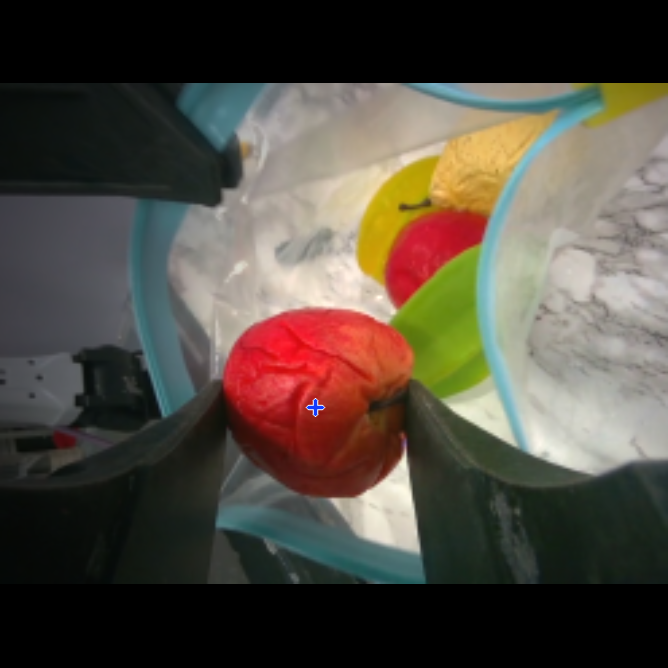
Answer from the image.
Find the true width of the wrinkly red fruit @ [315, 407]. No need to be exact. I'd put it at 0.06 m.
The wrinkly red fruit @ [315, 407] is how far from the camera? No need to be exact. It's roughly 0.11 m from the lens.
